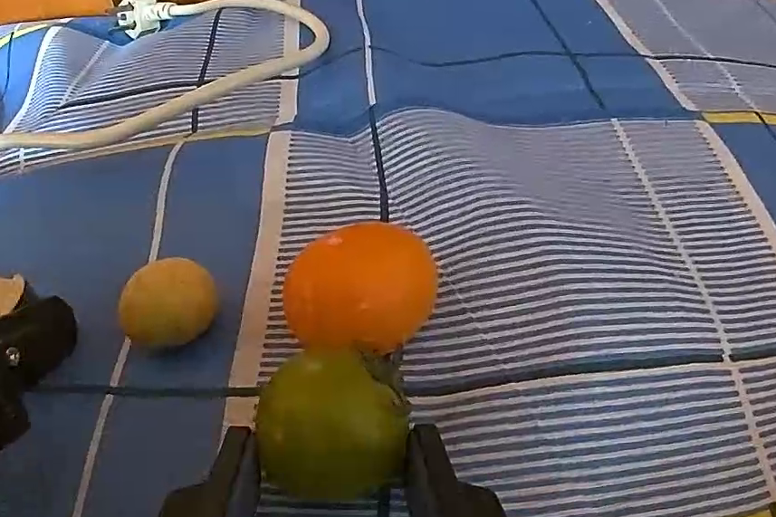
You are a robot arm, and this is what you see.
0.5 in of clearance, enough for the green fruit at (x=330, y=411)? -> no
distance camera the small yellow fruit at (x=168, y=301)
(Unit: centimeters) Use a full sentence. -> The distance from the camera to the small yellow fruit at (x=168, y=301) is 14.5 cm.
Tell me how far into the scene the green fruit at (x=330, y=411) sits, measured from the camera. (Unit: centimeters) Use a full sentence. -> The estimated depth of the green fruit at (x=330, y=411) from the camera is 10.7 cm.
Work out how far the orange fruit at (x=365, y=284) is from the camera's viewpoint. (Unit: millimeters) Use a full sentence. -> From where the picture was taken, the orange fruit at (x=365, y=284) is about 128 mm away.
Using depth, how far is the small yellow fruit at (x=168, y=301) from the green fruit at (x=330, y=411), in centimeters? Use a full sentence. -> The 3D distance between the small yellow fruit at (x=168, y=301) and the green fruit at (x=330, y=411) comes to 6.1 cm.
